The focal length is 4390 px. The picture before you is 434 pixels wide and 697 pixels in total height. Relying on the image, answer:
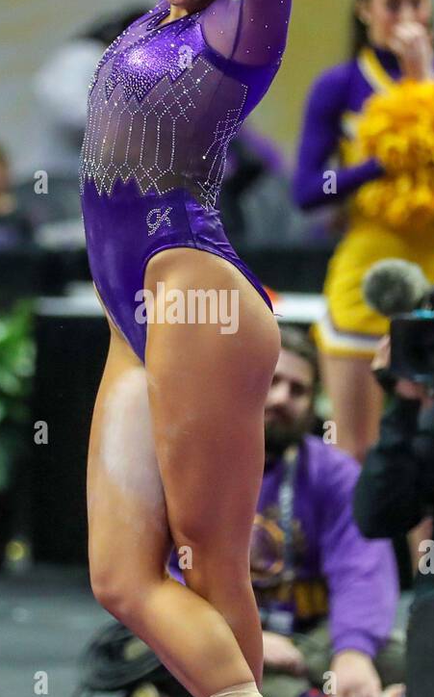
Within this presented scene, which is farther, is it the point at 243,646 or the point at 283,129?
the point at 283,129

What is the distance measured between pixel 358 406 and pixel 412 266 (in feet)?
9.11

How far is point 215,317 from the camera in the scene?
5895mm

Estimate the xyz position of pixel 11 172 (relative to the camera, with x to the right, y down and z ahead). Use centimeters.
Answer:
(-104, -89, 2218)

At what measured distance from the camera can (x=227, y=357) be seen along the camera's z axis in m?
5.89

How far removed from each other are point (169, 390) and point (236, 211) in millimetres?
13332

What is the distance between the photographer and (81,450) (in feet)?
49.4

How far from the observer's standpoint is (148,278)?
597 cm

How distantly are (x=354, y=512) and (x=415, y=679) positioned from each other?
1.49 ft

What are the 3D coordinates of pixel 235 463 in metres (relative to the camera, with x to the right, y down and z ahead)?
(0.02, 0.16, 5.93)

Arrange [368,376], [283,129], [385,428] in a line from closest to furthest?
[385,428]
[368,376]
[283,129]

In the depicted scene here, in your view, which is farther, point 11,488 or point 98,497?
point 11,488

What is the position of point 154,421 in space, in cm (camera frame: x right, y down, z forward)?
(-8, 10, 595)

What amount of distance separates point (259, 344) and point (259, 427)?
0.14 m

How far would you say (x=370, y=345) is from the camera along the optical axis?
11.5 meters

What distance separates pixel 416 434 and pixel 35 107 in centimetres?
1513

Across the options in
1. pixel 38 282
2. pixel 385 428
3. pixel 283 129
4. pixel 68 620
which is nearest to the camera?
pixel 385 428

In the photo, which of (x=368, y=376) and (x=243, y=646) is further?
(x=368, y=376)

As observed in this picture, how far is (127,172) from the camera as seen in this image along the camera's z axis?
6011 mm

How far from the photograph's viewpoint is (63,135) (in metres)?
21.4

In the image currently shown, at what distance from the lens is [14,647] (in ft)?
42.4

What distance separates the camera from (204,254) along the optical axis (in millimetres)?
5945

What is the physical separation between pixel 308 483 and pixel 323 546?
0.48ft
